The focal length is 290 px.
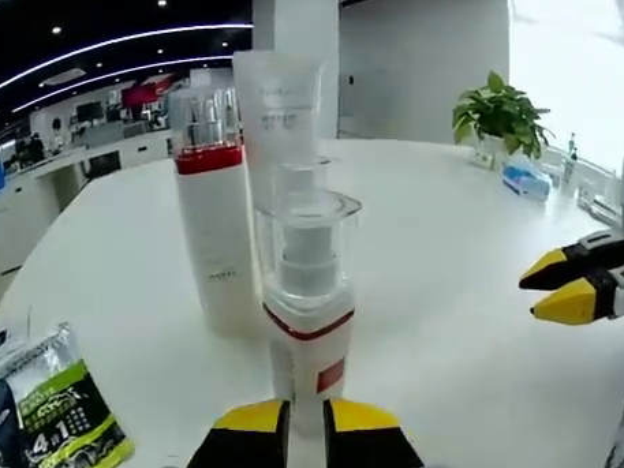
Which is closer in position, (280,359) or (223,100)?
(280,359)

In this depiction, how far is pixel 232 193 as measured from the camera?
0.16 metres

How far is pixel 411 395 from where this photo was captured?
0.472 ft

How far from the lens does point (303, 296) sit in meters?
0.09

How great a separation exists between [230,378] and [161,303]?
103 millimetres

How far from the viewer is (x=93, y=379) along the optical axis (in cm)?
13.6

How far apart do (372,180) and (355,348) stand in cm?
43.1

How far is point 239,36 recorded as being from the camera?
4.06 meters

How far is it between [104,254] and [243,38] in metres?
5.24

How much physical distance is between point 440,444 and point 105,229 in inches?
18.53

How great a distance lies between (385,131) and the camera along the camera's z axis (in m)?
2.86

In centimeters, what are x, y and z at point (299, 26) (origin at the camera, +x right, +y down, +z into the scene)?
(-8.9, -191.7, 214.5)

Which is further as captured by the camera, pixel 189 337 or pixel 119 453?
pixel 189 337

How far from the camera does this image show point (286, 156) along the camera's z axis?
0.17 metres

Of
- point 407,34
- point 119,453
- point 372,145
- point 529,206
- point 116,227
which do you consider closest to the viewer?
point 119,453

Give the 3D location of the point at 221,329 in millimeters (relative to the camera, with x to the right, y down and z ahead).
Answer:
(-64, 67, 189)

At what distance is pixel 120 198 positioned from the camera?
0.50 m
